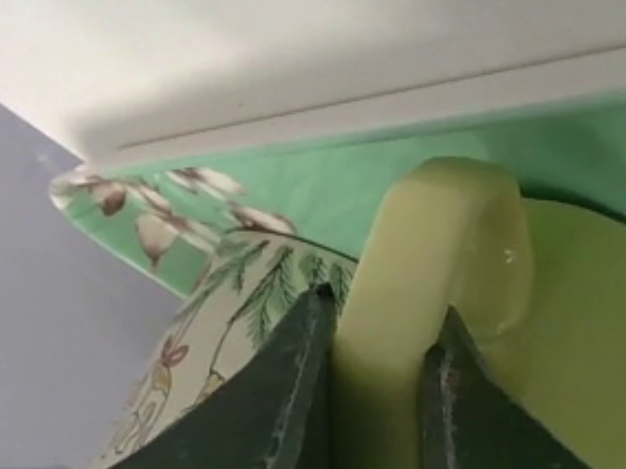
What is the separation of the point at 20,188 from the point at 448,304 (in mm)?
229

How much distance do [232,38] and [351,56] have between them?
29 millimetres

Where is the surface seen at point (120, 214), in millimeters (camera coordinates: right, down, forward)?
(-66, -7, 310)

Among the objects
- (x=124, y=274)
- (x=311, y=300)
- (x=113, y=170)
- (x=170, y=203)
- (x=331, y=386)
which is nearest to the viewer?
(x=331, y=386)

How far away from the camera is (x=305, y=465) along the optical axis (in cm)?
8.8

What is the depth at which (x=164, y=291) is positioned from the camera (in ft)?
1.136

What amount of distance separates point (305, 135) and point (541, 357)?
0.066 m

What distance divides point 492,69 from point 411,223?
3.3 cm

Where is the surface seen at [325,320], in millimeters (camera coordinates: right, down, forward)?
(2, 13, 130)

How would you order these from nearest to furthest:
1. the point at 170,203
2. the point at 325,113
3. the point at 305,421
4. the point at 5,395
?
the point at 305,421
the point at 325,113
the point at 170,203
the point at 5,395

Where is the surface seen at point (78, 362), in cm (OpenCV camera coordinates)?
(-8.4, 4.6, 32.7)

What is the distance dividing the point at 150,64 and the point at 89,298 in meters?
0.145

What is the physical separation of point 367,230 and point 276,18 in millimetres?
78

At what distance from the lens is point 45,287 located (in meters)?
0.320

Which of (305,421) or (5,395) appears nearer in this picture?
(305,421)

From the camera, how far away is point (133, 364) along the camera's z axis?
34.1cm

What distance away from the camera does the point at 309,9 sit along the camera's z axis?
0.154m

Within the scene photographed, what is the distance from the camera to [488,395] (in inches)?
3.84

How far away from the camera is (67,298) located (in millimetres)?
325

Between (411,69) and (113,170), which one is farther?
(113,170)

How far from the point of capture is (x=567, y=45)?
0.126m

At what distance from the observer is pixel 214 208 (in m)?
0.271

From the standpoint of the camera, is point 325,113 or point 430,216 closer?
point 430,216
